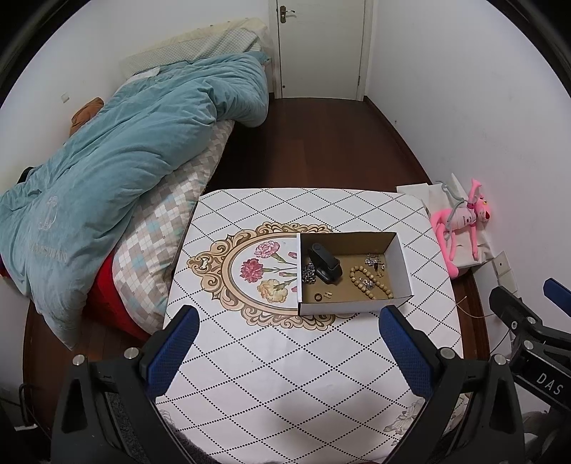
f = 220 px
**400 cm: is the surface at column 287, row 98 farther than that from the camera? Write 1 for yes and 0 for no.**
0

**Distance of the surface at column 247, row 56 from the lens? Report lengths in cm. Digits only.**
114

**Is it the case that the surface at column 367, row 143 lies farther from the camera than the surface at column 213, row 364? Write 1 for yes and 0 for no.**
1

